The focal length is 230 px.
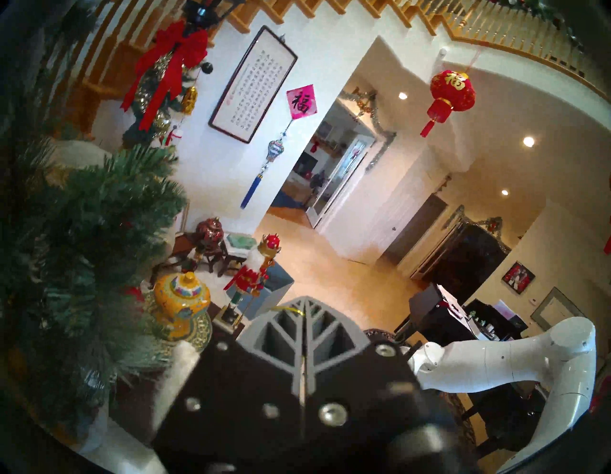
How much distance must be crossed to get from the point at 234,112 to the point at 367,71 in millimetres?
1963

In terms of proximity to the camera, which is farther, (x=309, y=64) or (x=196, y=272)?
(x=196, y=272)

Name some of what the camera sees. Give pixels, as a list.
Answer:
- gold string [293,310]

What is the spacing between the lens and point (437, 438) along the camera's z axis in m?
0.044

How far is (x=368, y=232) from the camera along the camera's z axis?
4025 mm

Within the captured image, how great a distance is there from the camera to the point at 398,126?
3.611m

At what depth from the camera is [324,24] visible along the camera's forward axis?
1.370m

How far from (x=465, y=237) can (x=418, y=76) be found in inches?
159.23

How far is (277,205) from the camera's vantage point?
168.69 inches

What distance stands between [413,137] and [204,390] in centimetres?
420.1

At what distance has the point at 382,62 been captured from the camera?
2.057 meters

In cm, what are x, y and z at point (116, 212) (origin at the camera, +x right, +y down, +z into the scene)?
(-19.7, -2.6, 21.7)

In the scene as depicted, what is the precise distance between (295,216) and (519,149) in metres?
3.577

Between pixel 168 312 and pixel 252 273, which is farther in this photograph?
pixel 252 273

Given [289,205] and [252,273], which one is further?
[289,205]

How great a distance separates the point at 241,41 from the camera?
3.894 feet

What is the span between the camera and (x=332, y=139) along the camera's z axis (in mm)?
4151

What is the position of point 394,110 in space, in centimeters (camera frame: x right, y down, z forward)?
(131.3, -185.5, 320.9)
